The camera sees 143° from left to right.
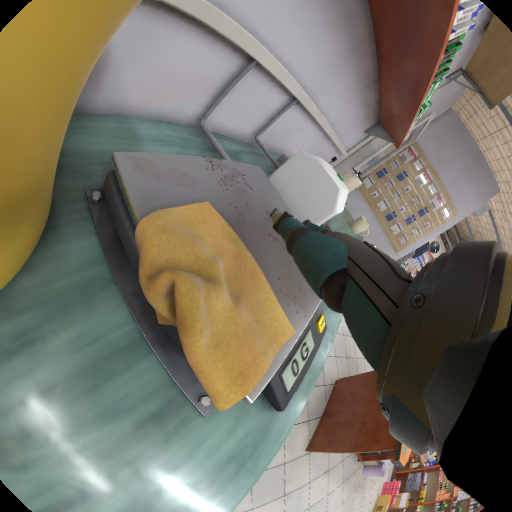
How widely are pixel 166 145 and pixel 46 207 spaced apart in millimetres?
261

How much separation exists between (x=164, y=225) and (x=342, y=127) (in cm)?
108.6

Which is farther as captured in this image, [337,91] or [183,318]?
[337,91]

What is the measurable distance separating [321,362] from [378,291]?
0.34 m

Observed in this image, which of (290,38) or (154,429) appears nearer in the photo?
(154,429)

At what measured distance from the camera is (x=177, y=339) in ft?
0.55

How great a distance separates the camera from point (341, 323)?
2.40 metres

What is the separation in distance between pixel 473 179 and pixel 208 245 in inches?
131.25

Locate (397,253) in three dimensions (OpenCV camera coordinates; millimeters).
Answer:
(1954, -35, 2368)

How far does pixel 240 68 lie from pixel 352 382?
225.7 cm

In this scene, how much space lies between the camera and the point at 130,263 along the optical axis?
0.601 feet

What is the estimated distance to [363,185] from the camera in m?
2.38

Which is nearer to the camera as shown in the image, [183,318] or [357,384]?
[183,318]

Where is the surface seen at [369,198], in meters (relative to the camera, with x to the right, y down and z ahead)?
(1.521, -0.770, 2.386)

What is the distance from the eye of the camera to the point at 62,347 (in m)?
0.10

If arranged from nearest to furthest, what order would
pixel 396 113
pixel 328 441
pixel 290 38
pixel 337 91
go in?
pixel 290 38, pixel 337 91, pixel 396 113, pixel 328 441

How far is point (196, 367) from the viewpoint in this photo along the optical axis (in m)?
0.12

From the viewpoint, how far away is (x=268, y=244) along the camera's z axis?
0.27 meters

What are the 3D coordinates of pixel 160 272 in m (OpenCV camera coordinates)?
(-0.063, 0.011, 0.126)

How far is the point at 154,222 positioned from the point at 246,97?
18.27 inches

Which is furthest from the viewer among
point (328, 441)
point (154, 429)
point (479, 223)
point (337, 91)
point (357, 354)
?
point (479, 223)

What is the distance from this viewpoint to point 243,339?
15.9cm

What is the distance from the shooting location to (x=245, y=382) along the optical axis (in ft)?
0.44
